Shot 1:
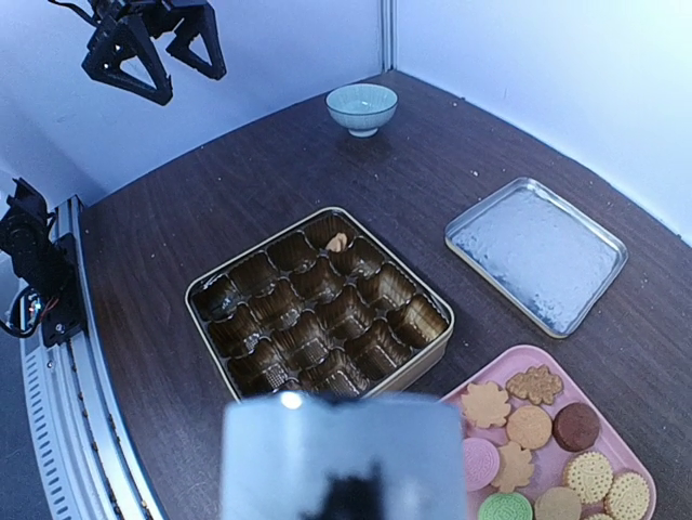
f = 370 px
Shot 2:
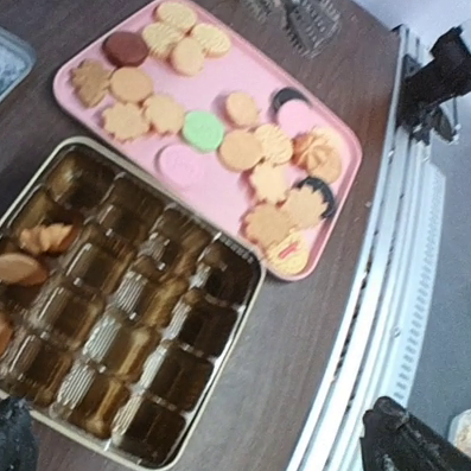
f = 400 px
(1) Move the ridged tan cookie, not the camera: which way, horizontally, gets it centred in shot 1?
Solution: Left.
